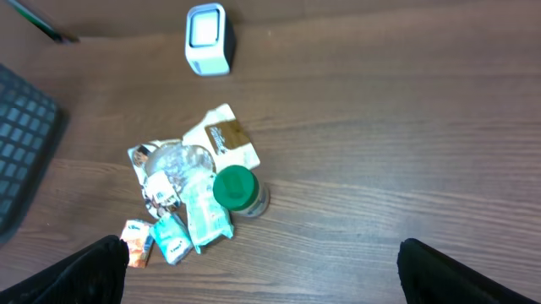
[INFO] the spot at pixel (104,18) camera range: 0.776 metres
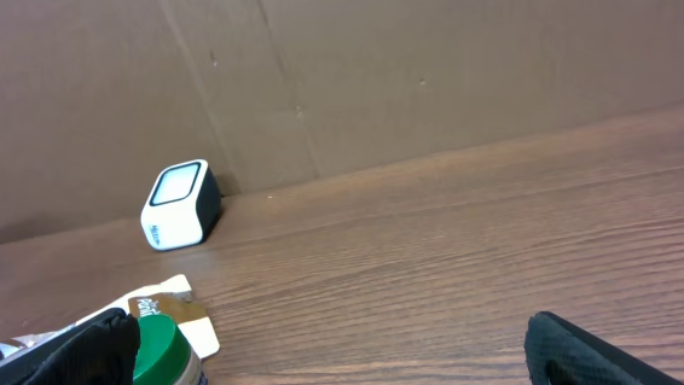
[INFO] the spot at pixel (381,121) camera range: 0.604 metres
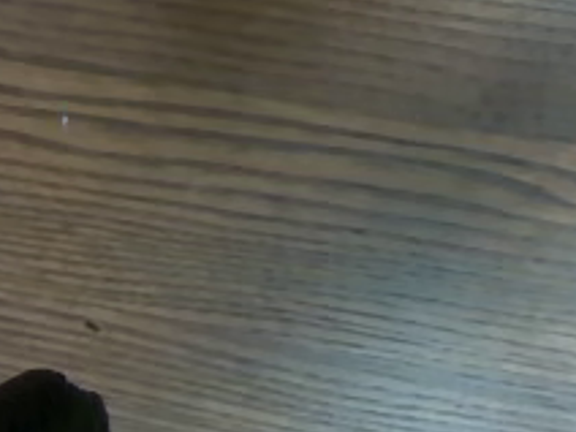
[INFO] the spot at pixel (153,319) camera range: 0.276 metres
